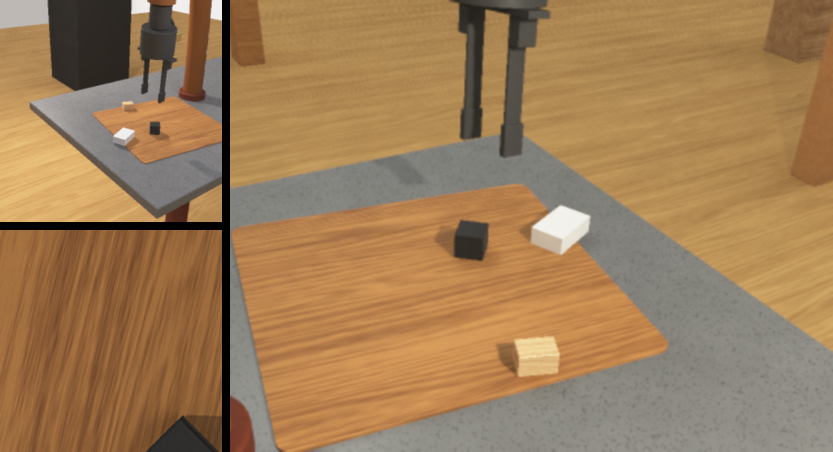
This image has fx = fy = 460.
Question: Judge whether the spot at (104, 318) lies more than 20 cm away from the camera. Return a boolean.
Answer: True

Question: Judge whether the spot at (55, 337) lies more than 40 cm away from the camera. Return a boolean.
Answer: False

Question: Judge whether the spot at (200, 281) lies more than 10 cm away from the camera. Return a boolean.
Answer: True

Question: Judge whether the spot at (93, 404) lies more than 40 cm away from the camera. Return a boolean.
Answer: False

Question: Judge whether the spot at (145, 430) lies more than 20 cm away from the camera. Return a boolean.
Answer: True

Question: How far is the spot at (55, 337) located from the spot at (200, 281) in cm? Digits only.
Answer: 8.7

